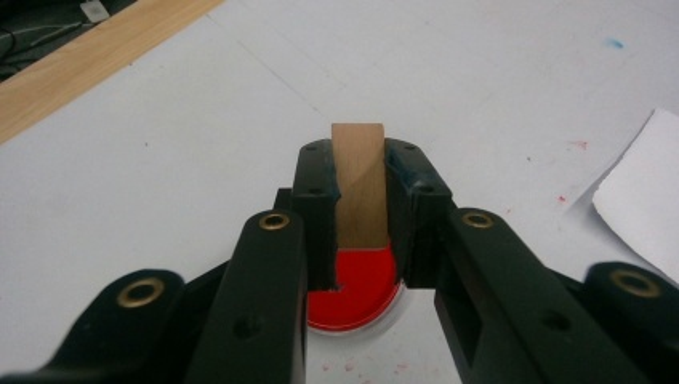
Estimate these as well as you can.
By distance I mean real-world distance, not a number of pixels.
Prompt: How much is the distance from pixel (429,156) to pixel (176,220)? Answer in a sentence.
Response: A straight line from pixel (429,156) to pixel (176,220) would be 17.5 centimetres long.

Prompt: What depth would a depth sensor at the camera report for pixel (58,277)? Answer in a sentence.
Response: Pixel (58,277) lies at roughly 22.3 centimetres from the camera.

Prompt: What distance is the small wooden block from the camera at? Answer in a sentence.
Response: In camera coordinates, the small wooden block has a depth of 10.6 centimetres.

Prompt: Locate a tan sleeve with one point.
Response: I can't tell, because I don't see any tan sleeve.

